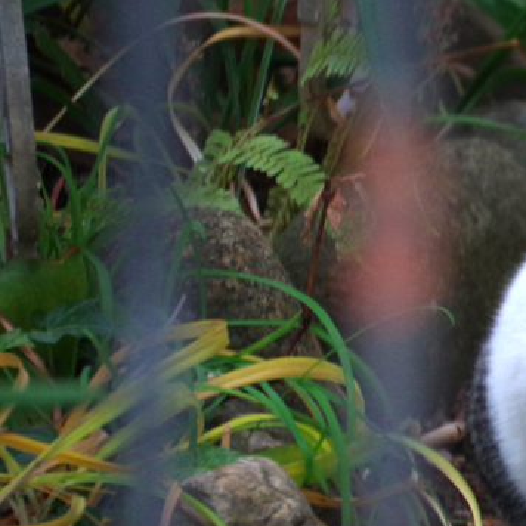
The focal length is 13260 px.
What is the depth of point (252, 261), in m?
5.165
